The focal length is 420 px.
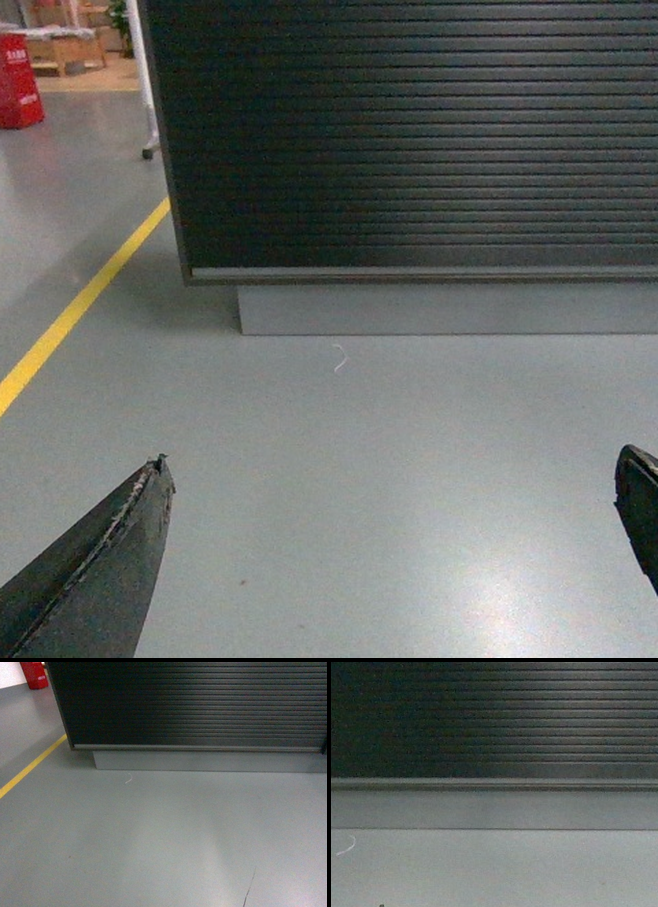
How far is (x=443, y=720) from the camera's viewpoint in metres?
1.02

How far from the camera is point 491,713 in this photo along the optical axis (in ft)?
3.30

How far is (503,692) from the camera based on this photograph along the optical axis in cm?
98.4

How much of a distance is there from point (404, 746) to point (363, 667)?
0.20 m

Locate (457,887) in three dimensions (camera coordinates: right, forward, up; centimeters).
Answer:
(-8.8, 98.8, -24.8)

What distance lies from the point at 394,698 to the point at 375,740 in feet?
0.40

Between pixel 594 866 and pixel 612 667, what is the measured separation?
47.9 cm

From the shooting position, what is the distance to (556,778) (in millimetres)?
1064

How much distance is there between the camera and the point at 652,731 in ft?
3.25

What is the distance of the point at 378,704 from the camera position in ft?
3.35

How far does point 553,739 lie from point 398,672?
0.39 meters

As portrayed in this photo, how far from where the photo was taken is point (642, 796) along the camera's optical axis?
111.6 cm

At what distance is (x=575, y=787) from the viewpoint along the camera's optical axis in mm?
1066

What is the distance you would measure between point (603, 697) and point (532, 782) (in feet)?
0.88

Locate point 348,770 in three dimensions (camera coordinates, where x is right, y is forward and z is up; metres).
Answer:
(-0.376, 1.107, 0.034)

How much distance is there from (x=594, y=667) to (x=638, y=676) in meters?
0.10

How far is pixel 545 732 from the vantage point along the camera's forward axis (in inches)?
40.01

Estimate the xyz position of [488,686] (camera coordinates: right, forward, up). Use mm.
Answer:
(-11, 980, 222)
